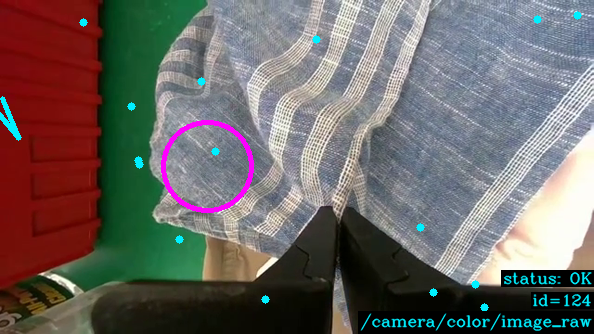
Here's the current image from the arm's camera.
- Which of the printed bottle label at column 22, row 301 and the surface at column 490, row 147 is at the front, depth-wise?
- The surface at column 490, row 147
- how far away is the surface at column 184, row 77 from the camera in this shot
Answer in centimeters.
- Approximately 16.9 cm
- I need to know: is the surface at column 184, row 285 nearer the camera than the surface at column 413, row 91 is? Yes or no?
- Yes
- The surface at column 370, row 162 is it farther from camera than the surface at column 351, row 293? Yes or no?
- Yes
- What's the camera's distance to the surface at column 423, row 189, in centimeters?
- Approximately 13.6 cm
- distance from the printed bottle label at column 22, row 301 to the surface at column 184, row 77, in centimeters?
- Approximately 31.7 cm
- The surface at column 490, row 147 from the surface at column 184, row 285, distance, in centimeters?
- Approximately 12.9 cm
